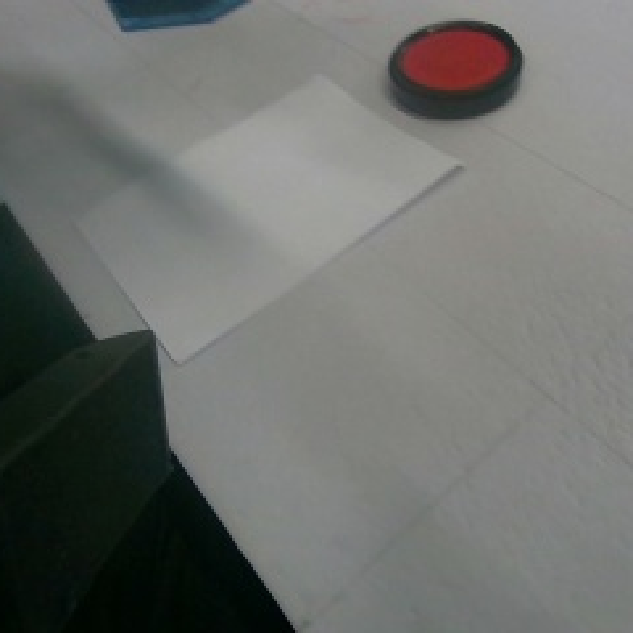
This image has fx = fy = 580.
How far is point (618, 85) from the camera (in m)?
0.291
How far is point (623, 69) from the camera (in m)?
0.298
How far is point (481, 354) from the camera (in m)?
0.209
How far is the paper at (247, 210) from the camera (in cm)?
27.7
